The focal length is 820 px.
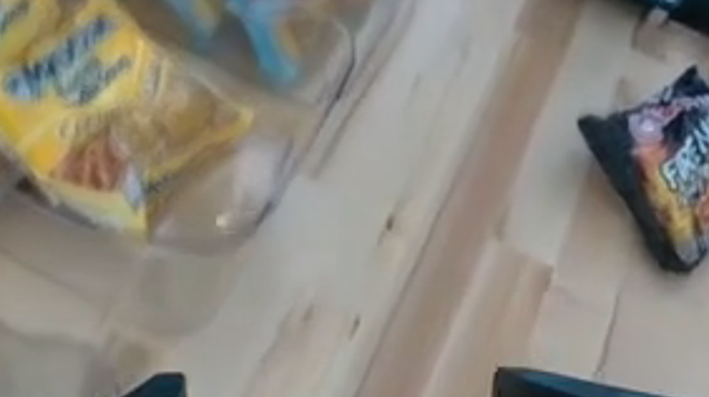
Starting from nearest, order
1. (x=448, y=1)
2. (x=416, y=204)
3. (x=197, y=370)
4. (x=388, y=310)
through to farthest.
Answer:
(x=197, y=370)
(x=388, y=310)
(x=416, y=204)
(x=448, y=1)

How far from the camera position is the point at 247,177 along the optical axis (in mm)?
502

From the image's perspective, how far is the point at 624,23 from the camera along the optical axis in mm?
702

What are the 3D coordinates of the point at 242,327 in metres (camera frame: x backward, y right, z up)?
(-0.440, -0.062, -0.071)

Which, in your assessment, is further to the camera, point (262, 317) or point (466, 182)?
point (466, 182)

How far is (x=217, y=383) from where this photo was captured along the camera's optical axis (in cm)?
41.8

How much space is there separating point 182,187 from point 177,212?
16 millimetres

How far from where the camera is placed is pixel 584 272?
532 millimetres

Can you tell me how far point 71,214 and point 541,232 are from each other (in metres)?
0.298

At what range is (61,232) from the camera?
442 mm

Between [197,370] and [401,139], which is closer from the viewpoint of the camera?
[197,370]

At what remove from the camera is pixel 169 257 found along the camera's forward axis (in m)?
0.452

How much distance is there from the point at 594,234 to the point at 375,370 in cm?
19.2

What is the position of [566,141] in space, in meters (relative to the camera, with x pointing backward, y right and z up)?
(-0.599, 0.147, 0.038)

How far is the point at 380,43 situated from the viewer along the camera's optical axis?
0.608m

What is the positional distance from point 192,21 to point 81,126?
0.544 feet

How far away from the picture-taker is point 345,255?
1.602 ft

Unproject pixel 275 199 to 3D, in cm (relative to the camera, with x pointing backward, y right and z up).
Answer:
(-49.7, -5.0, -0.1)

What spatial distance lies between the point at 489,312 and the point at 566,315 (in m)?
0.052

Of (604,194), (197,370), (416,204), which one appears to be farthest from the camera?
(604,194)

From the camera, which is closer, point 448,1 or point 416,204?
point 416,204

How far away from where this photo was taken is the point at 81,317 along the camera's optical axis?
0.416 metres

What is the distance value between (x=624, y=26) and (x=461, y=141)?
0.219 meters
